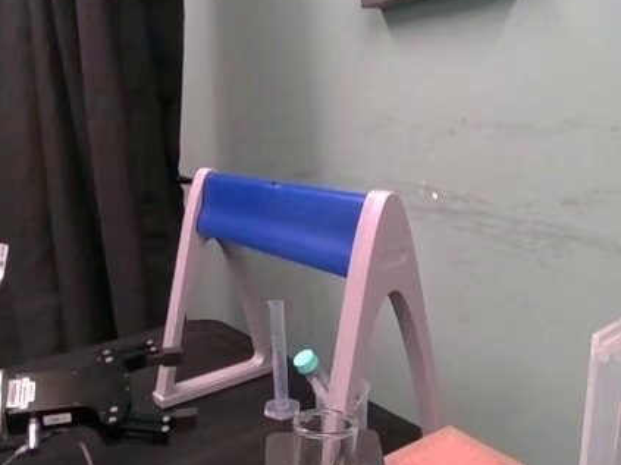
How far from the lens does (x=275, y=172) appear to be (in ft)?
4.046

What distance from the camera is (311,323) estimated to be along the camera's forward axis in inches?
48.48

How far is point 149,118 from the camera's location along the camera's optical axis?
1010 millimetres

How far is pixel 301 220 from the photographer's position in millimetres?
522

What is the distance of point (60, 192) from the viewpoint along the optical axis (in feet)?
3.506

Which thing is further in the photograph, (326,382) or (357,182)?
(357,182)

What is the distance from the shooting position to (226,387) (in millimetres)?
719

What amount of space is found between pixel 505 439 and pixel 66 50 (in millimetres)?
971

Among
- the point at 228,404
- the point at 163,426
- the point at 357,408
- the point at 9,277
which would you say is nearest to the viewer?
the point at 163,426

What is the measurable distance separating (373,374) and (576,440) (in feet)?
1.213

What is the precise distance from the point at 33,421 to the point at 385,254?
30.6 centimetres

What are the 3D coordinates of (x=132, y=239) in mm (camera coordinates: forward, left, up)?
(1002, 312, -13)

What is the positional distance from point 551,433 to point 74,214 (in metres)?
0.888

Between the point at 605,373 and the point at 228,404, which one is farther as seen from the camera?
the point at 228,404

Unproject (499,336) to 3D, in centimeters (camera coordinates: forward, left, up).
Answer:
(84.2, -27.3, -15.1)

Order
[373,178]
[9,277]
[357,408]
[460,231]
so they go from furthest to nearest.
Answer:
[9,277], [373,178], [460,231], [357,408]

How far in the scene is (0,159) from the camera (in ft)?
3.757

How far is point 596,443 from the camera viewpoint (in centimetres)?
40.2

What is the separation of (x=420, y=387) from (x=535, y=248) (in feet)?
1.117

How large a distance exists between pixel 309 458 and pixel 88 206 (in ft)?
3.417

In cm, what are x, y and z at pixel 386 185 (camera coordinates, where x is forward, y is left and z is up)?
(97.8, -12.7, 7.8)

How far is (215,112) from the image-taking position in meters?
1.393

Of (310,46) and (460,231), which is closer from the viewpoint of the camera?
(460,231)
